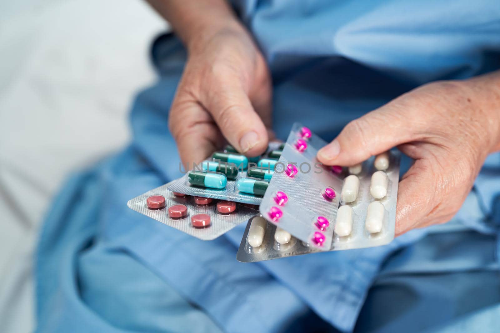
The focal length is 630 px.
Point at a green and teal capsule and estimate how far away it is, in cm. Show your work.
Position in the image: (207, 179)
Edge pixels: (187, 177), (227, 182)
Size in pixels = sqrt((227 - 187)^2 + (182 - 177)^2) = 40 px
Actual size ≈ 2.3 cm
Distance = focal length * actual size / size in pixels = 630 * 2.3 / 40 = 36.2 cm
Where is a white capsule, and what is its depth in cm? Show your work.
Position in the image: (374, 217)
Edge pixels: (372, 233), (377, 201)
Size in pixels = sqrt((377 - 372)^2 + (233 - 201)^2) = 32 px
Actual size ≈ 1.8 cm
Distance = focal length * actual size / size in pixels = 630 * 1.8 / 32 = 35.4 cm
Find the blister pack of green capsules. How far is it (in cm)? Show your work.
Position in the image: (230, 176)
Edge pixels: (168, 188), (272, 168)
Size in pixels = sqrt((272 - 168)^2 + (188 - 168)^2) = 106 px
Actual size ≈ 6.3 cm
Distance = focal length * actual size / size in pixels = 630 * 6.3 / 106 = 37.4 cm
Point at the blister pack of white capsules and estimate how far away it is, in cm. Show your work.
Position in the image: (313, 197)
Edge pixels: (245, 230), (398, 179)
Size in pixels = sqrt((398 - 245)^2 + (230 - 179)^2) = 161 px
Actual size ≈ 9.2 cm
Distance = focal length * actual size / size in pixels = 630 * 9.2 / 161 = 36.0 cm
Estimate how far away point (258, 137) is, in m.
0.40
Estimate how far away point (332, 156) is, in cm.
38.5
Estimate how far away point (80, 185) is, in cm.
54.6
